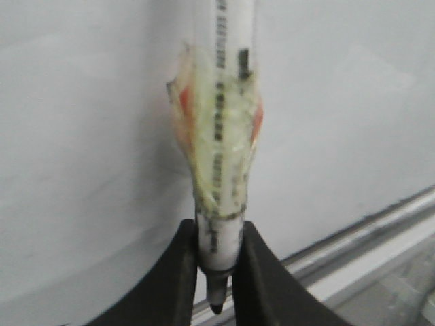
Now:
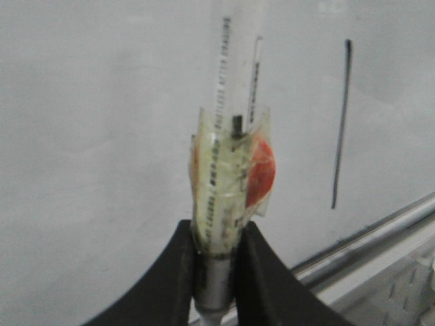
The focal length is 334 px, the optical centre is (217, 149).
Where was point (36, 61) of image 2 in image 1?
out of view
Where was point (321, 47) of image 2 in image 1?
out of view
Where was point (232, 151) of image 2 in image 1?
moved
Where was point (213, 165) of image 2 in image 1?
moved
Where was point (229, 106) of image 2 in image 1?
moved
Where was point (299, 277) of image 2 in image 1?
[319, 256]
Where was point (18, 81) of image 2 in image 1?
out of view
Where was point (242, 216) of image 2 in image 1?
moved
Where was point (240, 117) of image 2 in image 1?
moved
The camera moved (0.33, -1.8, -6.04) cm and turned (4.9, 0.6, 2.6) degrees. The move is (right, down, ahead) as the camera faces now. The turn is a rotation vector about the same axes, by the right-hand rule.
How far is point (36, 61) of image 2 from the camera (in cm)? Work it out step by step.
Match in image 1: out of view, so can't triangulate
Depth by eye ≈ 15.8 cm
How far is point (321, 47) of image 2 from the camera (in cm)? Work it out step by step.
Match in image 1: out of view, so can't triangulate
Depth by eye ≈ 25.3 cm
